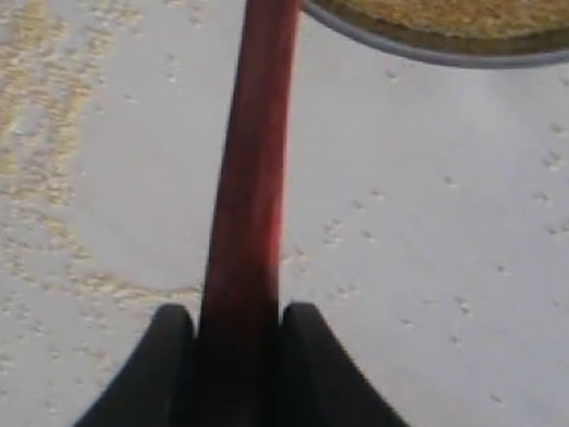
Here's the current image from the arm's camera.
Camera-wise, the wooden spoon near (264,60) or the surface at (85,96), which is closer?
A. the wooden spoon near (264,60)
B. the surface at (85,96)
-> A.
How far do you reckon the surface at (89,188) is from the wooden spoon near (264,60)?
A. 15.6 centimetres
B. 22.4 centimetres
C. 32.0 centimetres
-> A.
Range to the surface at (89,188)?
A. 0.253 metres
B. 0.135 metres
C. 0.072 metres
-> A.
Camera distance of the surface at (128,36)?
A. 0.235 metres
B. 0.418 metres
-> A.
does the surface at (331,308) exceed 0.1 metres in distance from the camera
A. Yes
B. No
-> A.
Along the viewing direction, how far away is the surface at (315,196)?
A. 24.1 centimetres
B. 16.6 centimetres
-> A.
